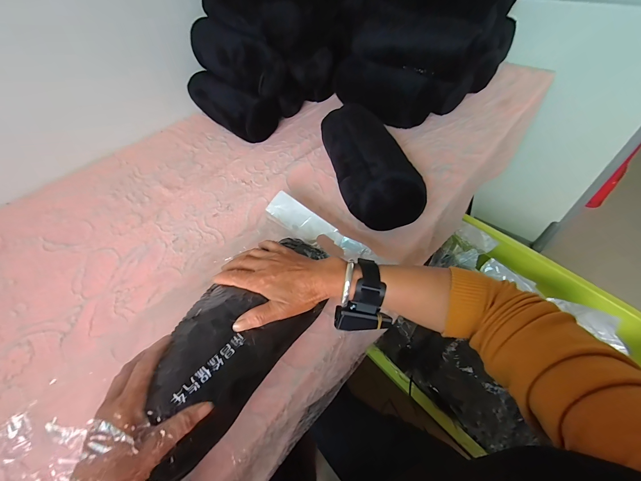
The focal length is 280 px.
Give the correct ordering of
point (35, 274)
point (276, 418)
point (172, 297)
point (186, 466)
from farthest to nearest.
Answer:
point (35, 274) → point (172, 297) → point (276, 418) → point (186, 466)

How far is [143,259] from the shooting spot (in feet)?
1.760

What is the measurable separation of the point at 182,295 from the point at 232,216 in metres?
0.193

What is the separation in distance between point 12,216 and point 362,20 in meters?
0.985

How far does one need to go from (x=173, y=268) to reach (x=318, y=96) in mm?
643

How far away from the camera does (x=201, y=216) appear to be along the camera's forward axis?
0.598 m

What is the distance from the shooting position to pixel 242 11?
66.6cm

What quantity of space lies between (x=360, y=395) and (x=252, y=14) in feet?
3.024

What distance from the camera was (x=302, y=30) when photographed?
0.705 metres

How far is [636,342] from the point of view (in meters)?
0.681

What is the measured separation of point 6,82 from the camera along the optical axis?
0.687 meters

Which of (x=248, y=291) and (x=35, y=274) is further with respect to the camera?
(x=35, y=274)

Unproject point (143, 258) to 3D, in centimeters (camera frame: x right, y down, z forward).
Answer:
(-33.6, 3.5, 53.7)

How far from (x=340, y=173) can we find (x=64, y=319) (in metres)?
0.542

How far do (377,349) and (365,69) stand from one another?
712 mm

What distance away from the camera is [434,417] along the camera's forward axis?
1.928ft

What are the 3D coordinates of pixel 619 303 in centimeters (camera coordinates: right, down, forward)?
(74.2, 15.6, 70.1)

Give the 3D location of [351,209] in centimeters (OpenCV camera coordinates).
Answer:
(5.6, -5.7, 51.4)

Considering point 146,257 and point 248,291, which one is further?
point 146,257

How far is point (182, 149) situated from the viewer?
75.8cm

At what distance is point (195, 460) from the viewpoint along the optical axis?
0.301 metres

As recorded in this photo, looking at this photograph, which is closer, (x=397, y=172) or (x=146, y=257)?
(x=397, y=172)

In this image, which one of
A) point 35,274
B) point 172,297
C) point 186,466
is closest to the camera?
point 186,466
